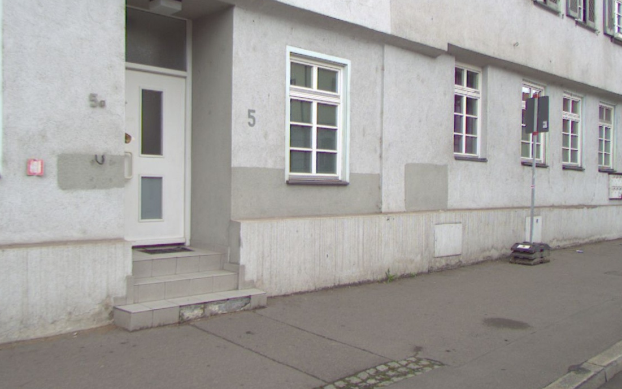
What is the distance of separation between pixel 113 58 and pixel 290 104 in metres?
2.48

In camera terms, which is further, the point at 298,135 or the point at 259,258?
the point at 298,135

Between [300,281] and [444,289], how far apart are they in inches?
77.5

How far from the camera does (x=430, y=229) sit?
356 inches

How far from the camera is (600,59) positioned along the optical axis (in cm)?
1358

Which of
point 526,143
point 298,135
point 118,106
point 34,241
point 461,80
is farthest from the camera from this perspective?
point 526,143

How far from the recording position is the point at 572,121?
44.0ft

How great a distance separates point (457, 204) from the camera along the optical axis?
9.90m

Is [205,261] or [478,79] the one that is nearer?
[205,261]

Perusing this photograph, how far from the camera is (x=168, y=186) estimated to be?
6.99 m

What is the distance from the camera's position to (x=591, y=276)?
8.91 meters

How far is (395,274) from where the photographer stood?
8.36m

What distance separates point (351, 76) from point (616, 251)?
24.7 ft

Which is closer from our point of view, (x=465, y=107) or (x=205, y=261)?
(x=205, y=261)

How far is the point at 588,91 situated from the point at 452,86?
578 centimetres

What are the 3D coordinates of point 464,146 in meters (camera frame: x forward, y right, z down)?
(10.32, 2.72, -0.82)

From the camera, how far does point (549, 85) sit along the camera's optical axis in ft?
41.1

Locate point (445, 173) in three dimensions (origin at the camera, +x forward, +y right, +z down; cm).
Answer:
(960, 222, -33)

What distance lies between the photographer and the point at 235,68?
21.6ft

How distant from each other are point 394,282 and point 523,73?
19.3ft

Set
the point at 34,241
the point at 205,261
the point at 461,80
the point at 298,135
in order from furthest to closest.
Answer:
the point at 461,80 → the point at 298,135 → the point at 205,261 → the point at 34,241

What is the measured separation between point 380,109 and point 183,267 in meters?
3.86

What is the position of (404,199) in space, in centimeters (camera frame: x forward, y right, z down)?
(880, 142, 7)
